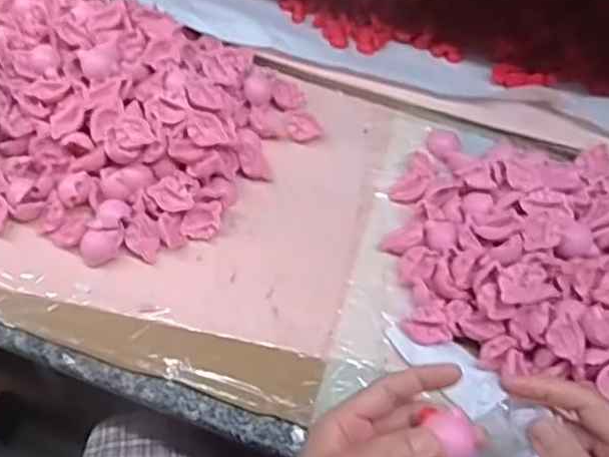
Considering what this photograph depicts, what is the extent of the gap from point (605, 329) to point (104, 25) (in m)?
0.479

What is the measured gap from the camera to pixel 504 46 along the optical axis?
65.7 centimetres

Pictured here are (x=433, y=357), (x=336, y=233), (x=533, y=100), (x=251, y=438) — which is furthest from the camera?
(x=533, y=100)

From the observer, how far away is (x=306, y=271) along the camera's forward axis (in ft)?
1.768

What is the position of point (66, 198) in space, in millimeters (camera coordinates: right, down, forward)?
(-198, -25, 512)

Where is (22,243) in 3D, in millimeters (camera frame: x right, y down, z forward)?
(-238, 12, 510)

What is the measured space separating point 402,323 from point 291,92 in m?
0.245

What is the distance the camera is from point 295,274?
536mm

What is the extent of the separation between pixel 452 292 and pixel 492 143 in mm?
180

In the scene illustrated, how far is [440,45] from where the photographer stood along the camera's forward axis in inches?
26.13

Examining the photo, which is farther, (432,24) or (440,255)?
(432,24)

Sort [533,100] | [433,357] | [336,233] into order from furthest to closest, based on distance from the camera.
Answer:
[533,100] → [336,233] → [433,357]

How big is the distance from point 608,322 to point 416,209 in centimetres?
16.5

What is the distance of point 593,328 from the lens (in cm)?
49.5

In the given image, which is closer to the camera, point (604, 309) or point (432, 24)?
point (604, 309)

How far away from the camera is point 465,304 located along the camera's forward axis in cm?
52.5

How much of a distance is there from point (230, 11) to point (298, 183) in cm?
19.4

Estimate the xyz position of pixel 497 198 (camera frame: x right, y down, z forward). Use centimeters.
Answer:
(15.4, -2.1, 56.4)

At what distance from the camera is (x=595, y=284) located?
0.519 m

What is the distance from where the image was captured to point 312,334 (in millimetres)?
506

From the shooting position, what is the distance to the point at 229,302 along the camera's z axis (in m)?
0.513

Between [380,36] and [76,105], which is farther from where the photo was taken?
[380,36]

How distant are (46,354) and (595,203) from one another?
0.461 meters
